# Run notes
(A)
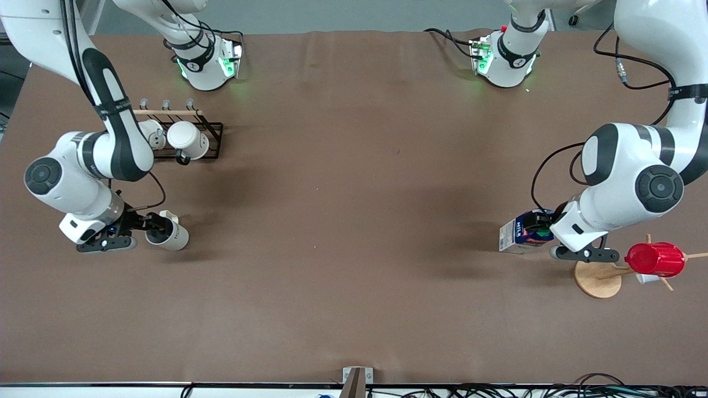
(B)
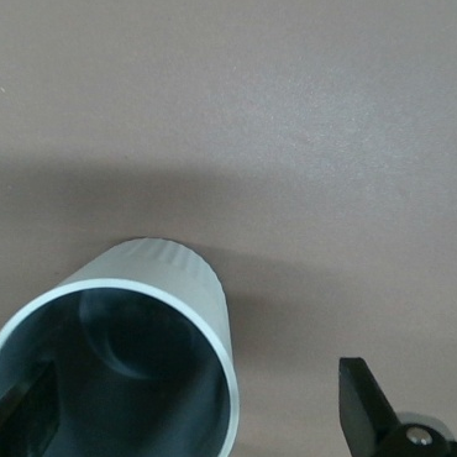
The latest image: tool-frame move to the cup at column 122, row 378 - left 40 mm; down 36 mm; forward 61 mm
